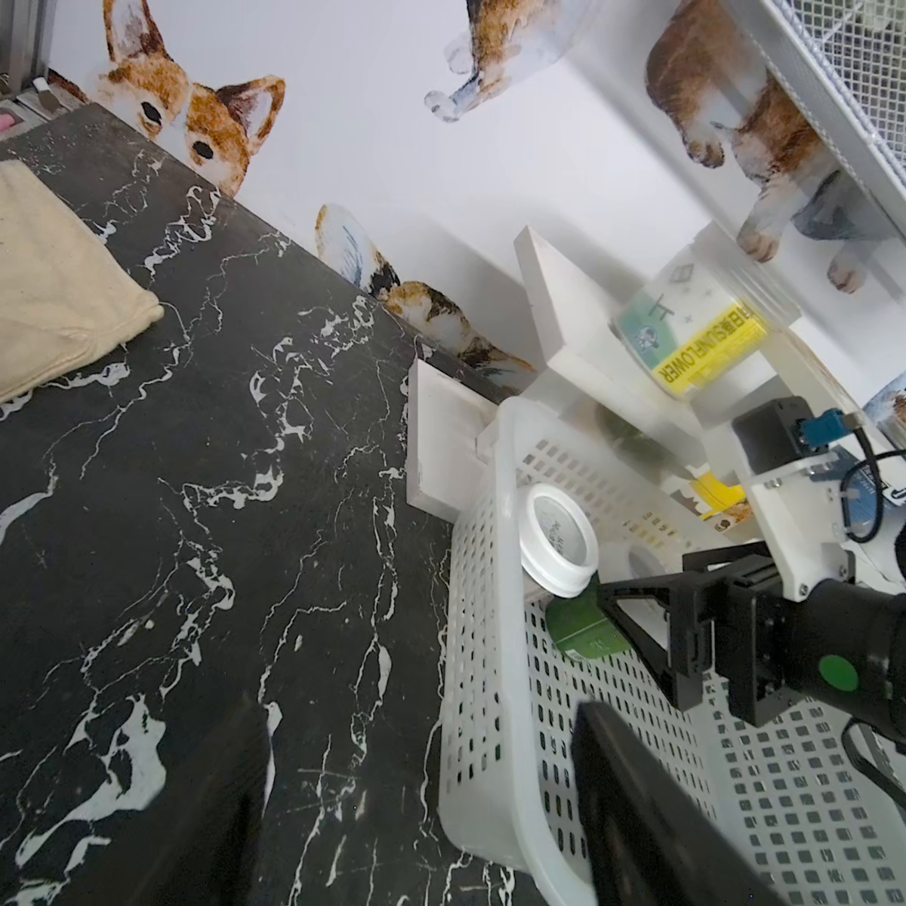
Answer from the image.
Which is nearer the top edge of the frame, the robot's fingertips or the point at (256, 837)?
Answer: The robot's fingertips.
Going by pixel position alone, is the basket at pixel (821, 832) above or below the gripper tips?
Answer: Below.
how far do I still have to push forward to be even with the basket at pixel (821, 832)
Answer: 14.1 centimetres.
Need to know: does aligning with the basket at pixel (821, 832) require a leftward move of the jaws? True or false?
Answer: False.
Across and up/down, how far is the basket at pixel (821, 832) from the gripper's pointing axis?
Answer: Right 28.1 centimetres, down 30.6 centimetres.
